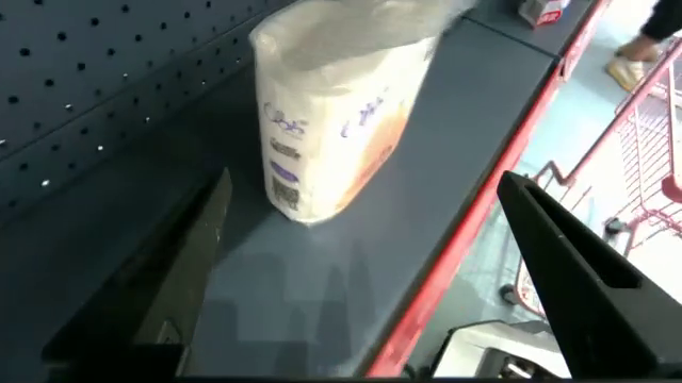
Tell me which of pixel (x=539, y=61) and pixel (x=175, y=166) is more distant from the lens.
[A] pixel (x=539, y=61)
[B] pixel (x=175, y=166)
A
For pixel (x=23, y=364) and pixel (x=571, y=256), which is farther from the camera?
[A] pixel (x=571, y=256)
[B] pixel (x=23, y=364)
B
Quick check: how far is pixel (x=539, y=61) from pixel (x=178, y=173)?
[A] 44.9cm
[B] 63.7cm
A
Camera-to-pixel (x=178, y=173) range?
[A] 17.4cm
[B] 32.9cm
B
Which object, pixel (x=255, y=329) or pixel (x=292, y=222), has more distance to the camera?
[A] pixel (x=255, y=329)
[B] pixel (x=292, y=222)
B
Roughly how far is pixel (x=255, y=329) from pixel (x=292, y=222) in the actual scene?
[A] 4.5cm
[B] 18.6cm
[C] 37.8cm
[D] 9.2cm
D
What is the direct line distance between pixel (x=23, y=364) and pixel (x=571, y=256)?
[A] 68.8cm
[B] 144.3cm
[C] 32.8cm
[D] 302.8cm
C
